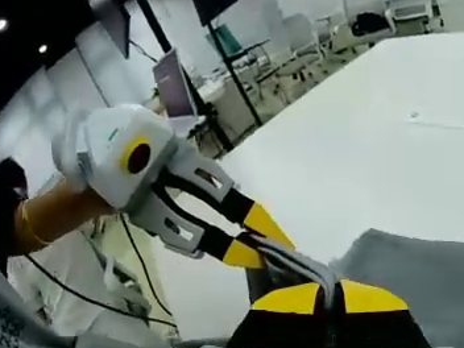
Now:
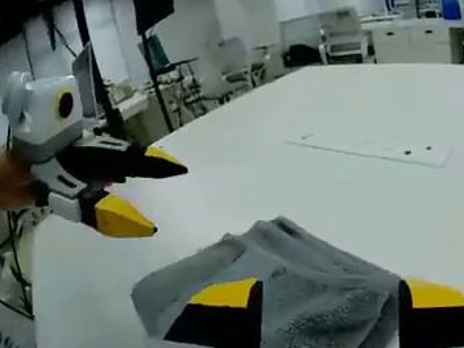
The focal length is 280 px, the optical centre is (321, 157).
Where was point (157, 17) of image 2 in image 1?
[219, 8]
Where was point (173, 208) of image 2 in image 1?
[305, 192]
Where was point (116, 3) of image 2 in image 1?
[167, 0]
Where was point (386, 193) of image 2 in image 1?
out of view
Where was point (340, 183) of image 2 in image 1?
[454, 159]
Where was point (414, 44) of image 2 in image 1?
out of view
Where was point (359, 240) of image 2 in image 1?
out of view
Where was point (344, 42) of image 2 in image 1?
[409, 6]
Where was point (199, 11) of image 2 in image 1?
out of view
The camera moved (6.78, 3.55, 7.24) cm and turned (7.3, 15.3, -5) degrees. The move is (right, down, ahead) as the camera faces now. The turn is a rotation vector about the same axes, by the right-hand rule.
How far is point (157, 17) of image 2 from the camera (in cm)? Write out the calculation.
Same point in image 1: (219, 8)
Lens distortion: too large to triangulate
Depth ≈ 150.8 cm
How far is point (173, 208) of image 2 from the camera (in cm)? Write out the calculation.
Same point in image 1: (305, 192)
Lens distortion: too large to triangulate
Depth ≈ 39.5 cm
